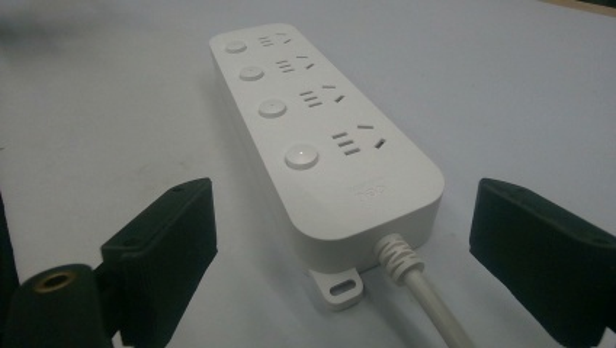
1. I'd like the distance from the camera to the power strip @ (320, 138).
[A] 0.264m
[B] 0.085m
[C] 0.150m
C
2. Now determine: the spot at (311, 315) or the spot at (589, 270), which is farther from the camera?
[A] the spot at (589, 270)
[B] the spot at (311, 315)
B
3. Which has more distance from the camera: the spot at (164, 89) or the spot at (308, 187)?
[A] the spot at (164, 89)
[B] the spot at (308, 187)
A
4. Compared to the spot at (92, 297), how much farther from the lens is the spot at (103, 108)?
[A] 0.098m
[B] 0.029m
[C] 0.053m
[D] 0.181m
D
